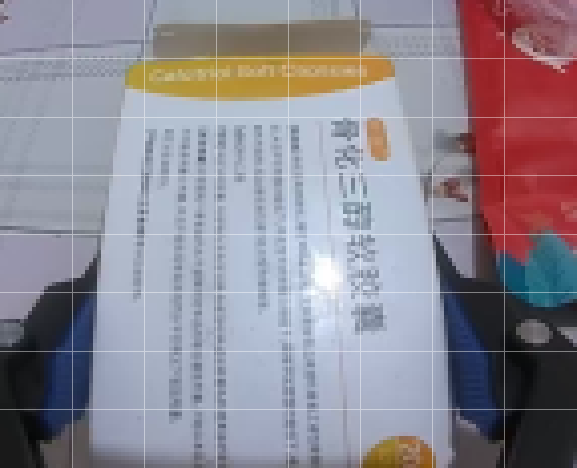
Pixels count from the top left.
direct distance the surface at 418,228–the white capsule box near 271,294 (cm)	3.4
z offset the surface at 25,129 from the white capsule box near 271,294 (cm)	9.1
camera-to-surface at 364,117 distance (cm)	11.1
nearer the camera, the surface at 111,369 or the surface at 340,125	surface at 111,369
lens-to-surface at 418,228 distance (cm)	10.0
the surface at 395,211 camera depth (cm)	10.2
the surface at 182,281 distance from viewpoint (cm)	9.4
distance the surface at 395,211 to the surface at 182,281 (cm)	4.6
